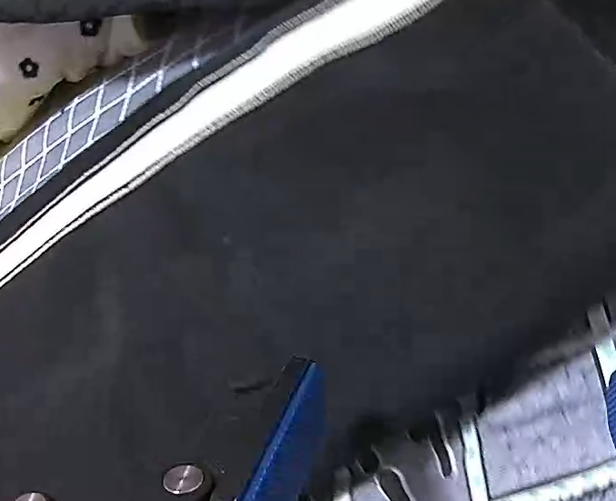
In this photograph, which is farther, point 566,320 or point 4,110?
point 4,110

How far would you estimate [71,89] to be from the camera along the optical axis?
0.62m

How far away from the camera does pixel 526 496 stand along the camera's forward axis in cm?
12.2

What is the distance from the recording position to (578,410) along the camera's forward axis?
0.416ft

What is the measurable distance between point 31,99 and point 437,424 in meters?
0.65

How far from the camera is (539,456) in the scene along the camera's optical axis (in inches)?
4.96

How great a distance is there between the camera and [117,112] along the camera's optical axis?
0.47m

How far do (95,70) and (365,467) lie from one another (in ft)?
1.90

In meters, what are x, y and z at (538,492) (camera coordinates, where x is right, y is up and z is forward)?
(0.053, -0.061, 0.121)

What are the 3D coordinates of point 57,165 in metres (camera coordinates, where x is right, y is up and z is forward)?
(-0.244, 0.075, 0.495)

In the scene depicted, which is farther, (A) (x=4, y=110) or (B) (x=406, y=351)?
(A) (x=4, y=110)

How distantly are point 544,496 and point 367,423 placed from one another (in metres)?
0.05

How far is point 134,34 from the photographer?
0.54 meters

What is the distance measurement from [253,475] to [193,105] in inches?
11.35

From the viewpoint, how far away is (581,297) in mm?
138

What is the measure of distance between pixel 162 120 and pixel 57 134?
0.792 ft

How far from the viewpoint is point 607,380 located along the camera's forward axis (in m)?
0.13

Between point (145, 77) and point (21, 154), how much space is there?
0.641 ft

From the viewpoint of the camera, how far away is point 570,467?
0.12m

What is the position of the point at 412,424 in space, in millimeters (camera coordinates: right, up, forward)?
(28, -49, 152)
